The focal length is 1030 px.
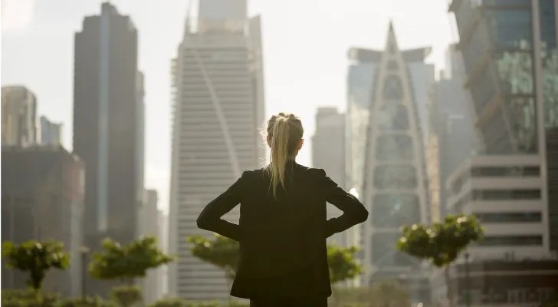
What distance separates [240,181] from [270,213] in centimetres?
30

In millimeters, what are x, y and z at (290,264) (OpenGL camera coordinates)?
(74, -691, -6395)

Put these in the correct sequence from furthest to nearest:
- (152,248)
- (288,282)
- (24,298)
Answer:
(152,248), (24,298), (288,282)

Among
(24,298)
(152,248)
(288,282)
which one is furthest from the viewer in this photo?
(152,248)

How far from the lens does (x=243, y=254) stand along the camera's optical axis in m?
6.47

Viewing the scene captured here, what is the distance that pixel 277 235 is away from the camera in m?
6.45

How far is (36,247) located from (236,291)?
6493 centimetres

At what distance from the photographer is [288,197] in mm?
6570

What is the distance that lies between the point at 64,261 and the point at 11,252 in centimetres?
356

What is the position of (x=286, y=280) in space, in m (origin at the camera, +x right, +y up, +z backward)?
(0.05, -0.79, -6.38)

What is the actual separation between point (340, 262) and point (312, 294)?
238ft

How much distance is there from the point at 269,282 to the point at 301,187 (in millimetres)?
660

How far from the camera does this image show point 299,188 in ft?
21.7

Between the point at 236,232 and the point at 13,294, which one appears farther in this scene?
the point at 13,294

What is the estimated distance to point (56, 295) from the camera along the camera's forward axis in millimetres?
61219

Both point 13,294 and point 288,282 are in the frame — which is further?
point 13,294

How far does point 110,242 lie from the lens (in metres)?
76.2

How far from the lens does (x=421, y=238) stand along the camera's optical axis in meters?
78.1

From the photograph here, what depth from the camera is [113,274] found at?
77375 mm

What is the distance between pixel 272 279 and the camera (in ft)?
20.9

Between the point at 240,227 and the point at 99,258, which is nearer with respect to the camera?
the point at 240,227

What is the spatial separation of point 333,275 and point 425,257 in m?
7.46

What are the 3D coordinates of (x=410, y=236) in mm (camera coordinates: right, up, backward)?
(10152, -6364, -79188)
